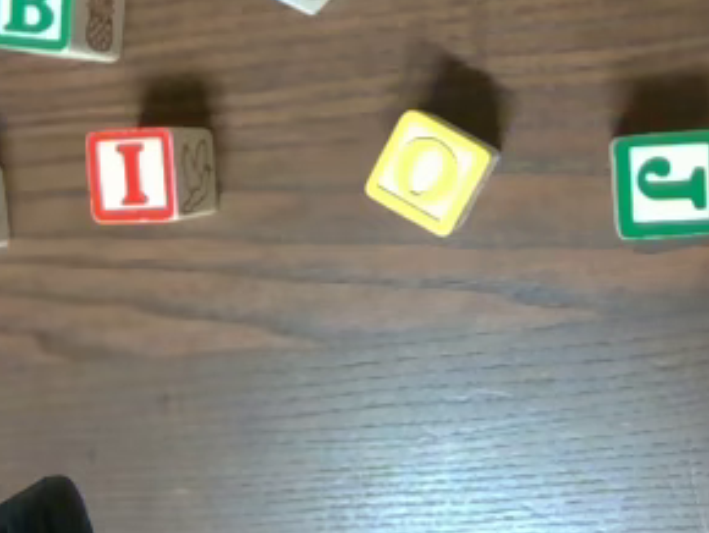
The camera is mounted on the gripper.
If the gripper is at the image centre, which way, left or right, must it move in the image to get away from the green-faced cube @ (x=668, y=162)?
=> left
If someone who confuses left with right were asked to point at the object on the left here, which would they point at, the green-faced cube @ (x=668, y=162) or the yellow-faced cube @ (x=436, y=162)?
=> the green-faced cube
